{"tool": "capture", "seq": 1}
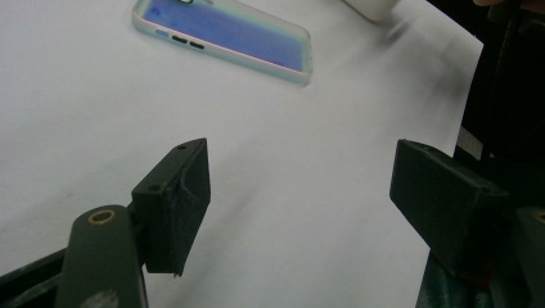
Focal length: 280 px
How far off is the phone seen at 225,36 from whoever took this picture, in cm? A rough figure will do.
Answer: 24 cm
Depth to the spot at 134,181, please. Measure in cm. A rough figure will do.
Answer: 15 cm
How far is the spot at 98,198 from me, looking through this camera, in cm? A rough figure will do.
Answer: 14 cm
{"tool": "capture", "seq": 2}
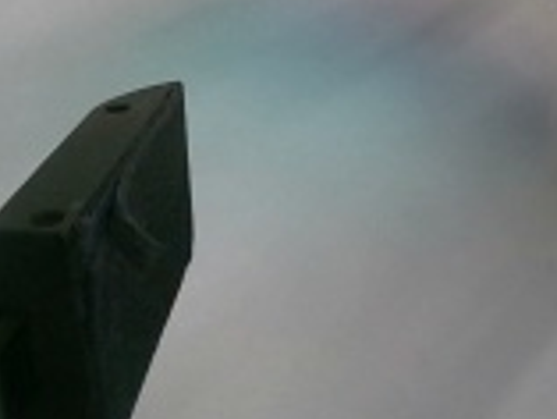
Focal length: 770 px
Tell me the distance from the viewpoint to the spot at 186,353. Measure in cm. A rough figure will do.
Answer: 20 cm
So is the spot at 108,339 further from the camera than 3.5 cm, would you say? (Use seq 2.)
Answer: yes
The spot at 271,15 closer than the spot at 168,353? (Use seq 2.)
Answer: no
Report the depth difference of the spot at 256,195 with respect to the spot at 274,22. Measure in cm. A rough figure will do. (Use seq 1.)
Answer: -11 cm
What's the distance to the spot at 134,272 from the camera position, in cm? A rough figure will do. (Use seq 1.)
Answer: 5 cm
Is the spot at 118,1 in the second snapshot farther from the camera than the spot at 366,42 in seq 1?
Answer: no
